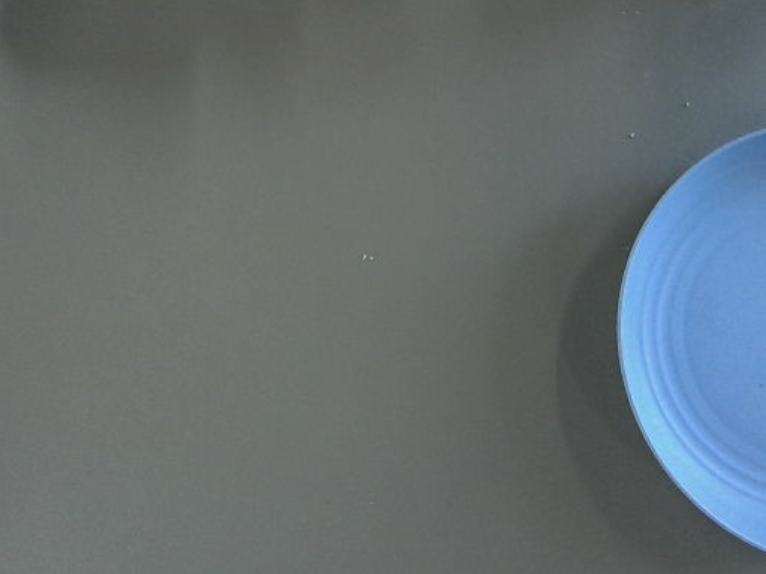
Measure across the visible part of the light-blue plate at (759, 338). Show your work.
True size ≈ 19.9 cm
Edge pixels: (732, 141), (732, 534)
Apparent size = 534 − 141 = 393 px
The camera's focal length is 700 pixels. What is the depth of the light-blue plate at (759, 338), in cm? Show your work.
Depth = focal length × true size / apparent size = 700 × 19.9 / 393 = 35.4 cm
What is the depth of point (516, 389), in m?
0.38
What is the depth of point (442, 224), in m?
0.39
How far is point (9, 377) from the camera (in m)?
0.38
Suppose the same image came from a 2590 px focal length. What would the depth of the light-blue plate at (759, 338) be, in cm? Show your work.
Depth = focal length × true size / apparent size = 2590 × 19.9 / 393 = 131.1 cm
